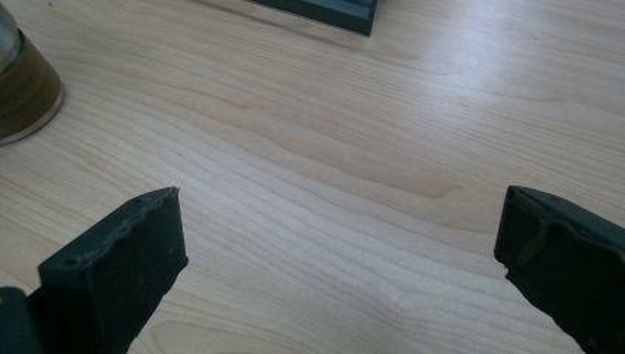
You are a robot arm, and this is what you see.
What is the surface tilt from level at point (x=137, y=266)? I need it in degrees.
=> 83
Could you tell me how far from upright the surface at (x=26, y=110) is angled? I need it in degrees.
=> 2
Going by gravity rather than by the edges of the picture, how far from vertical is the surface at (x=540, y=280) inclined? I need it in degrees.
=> 7
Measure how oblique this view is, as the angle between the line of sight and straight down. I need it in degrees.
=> 30
